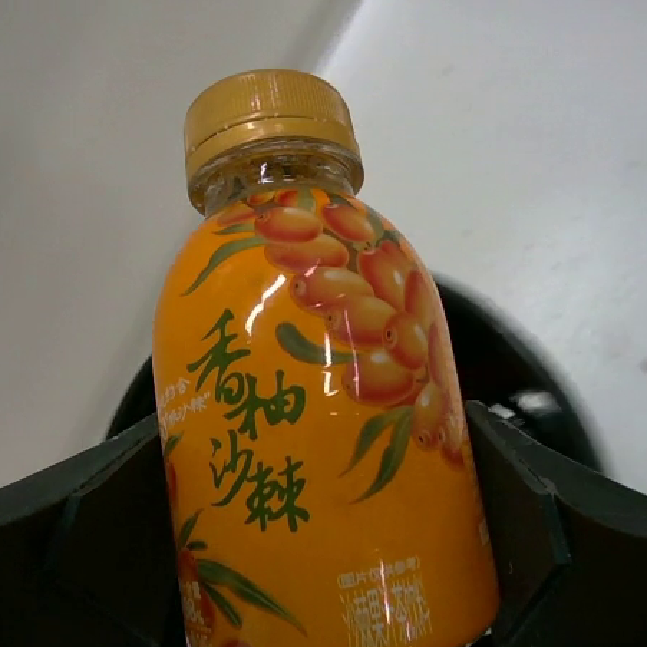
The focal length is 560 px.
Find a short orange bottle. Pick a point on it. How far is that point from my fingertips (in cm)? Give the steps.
Where the fingertips would meet: at (340, 413), depth ≈ 14.9 cm
Short orange bottle: at (334, 563), depth ≈ 8.7 cm
Ahead = object depth - fingertip depth = 8.7 - 14.9 = -6.2 cm
Right of the fingertips ≈ 0.2 cm
Down from the fingertips ≈ 1.6 cm
Total distance = √(ahead² + right² + down²) = √((-6.2)² + 0.2² + 1.6²) = 6.4 cm
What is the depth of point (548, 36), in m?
0.518
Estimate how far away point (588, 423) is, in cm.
44.1
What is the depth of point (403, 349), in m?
0.104
